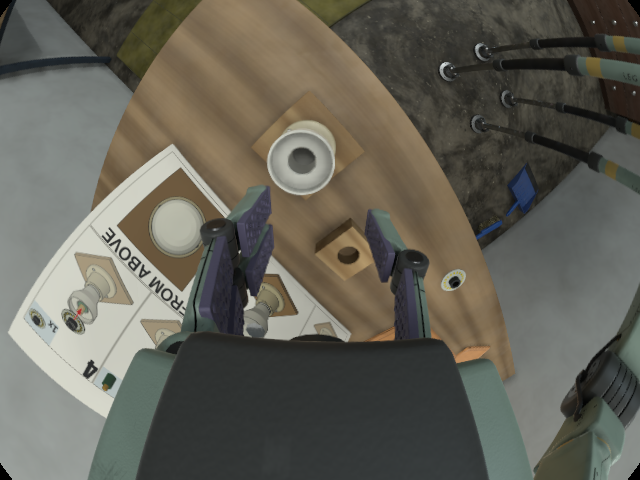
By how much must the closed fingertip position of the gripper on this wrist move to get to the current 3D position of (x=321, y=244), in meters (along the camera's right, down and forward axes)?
(0.003, 0.010, 0.167)

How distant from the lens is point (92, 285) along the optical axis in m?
0.153

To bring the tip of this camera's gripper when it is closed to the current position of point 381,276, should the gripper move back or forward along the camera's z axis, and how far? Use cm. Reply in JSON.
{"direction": "back", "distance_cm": 2.2}

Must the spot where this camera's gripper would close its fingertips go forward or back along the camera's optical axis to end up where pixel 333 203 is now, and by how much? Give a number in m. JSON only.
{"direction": "forward", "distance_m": 0.150}

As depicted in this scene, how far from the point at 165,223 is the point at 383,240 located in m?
0.231

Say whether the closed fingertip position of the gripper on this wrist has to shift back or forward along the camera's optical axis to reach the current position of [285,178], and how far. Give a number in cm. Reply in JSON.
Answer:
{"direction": "forward", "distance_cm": 6.0}

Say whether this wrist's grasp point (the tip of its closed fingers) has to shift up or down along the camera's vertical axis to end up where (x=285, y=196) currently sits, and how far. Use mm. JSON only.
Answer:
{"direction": "up", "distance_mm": 49}

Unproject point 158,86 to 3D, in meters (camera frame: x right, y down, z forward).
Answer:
(-0.198, -0.188, 0.196)

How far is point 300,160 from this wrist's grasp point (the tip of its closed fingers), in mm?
111

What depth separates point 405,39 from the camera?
0.705 metres

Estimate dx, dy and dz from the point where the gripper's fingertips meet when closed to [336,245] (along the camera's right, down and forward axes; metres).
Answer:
(0.021, 0.011, 0.153)

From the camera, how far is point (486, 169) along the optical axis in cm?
100.2

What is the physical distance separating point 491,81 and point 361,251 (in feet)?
3.978

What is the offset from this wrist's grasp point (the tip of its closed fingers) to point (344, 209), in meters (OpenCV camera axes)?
(0.031, -0.034, 0.154)

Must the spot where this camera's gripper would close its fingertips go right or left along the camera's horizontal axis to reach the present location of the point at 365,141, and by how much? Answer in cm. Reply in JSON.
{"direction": "right", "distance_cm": 5.1}

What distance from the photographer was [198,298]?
58 mm

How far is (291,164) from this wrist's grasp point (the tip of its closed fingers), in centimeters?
9.3

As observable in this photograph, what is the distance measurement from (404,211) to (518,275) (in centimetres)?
123.1

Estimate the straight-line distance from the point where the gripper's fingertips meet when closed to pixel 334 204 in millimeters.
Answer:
157

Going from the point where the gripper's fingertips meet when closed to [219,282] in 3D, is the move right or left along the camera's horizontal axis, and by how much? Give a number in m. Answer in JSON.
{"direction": "left", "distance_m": 0.031}
